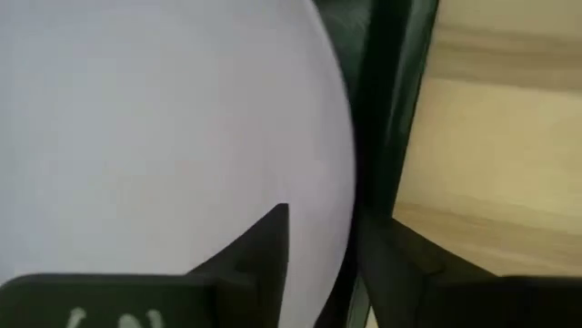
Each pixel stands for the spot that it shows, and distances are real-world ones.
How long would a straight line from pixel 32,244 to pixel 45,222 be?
2.0 centimetres
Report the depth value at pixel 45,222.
17.2 centimetres
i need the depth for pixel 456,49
11.7 centimetres
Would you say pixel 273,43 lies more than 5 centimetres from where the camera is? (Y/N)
Y
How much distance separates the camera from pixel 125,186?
15.6 centimetres
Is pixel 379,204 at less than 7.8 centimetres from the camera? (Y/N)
N
